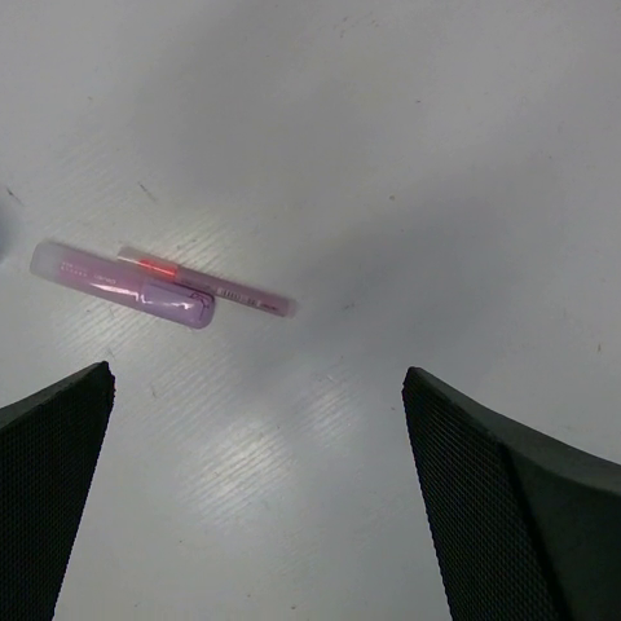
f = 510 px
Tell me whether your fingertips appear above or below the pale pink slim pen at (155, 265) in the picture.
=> In the picture, the fingertips are below the pale pink slim pen at (155, 265).
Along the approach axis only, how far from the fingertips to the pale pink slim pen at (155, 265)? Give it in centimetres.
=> Looks like 15.0 cm.
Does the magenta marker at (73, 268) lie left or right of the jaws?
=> I'd say left.
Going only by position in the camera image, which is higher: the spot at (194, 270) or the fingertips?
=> The spot at (194, 270) is higher in the camera image.
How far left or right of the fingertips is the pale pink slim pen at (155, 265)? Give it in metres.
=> Just about 0.074 m to the left.
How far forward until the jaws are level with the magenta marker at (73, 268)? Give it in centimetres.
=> 14.8 cm forward.
